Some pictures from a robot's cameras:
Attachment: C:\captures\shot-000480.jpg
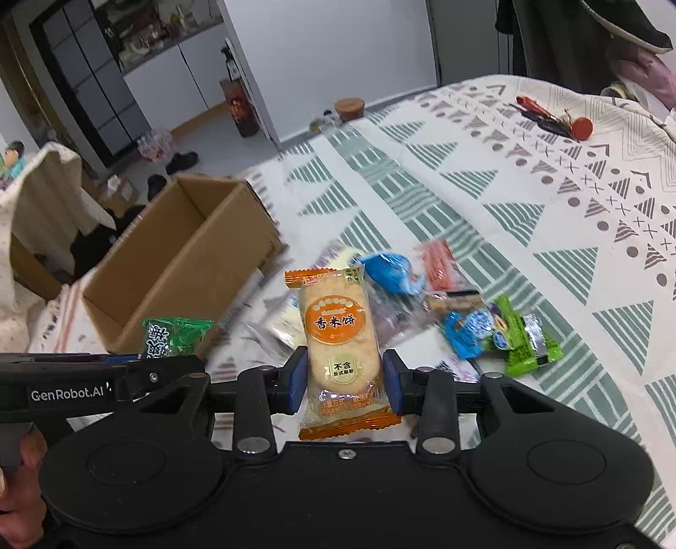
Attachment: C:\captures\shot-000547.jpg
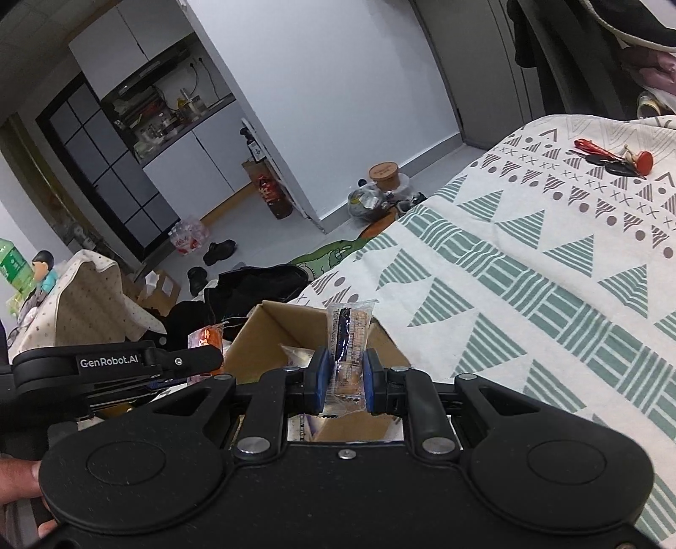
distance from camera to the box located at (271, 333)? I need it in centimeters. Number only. 35.6
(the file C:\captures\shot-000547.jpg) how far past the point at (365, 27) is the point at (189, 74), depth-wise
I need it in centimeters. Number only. 104.1
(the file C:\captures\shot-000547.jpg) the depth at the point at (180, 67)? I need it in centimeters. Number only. 204.8
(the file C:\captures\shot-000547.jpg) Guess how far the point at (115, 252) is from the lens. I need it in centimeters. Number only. 245.8
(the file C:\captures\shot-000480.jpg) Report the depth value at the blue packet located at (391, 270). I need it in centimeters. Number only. 27.5
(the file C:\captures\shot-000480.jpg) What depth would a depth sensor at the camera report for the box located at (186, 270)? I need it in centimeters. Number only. 25.2
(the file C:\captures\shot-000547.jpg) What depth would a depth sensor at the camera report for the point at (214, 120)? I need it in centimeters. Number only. 204.2
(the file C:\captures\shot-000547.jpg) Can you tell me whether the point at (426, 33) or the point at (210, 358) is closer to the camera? point at (210, 358)
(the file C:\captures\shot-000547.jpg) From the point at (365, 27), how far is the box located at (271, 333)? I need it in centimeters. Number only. 139.0
